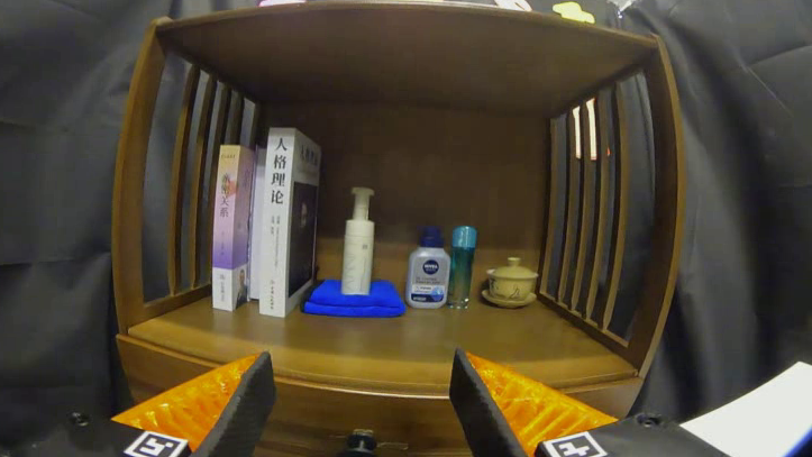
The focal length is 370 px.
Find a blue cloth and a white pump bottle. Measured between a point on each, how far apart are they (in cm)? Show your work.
Blue cloth: pixel (380, 303), depth ≈ 47.3 cm
White pump bottle: pixel (359, 228), depth ≈ 53.1 cm
Offset in the image plane ≈ 11.5 cm
Depth offset = 53.1 − 47.3 = 5.8 cm
Total distance = √(offset in the image plane² + depth offset²) = √(11.5² + 5.8²) = 12.9 cm
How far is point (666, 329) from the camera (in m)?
0.724
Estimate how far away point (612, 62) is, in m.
0.315
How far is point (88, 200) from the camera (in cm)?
72.5
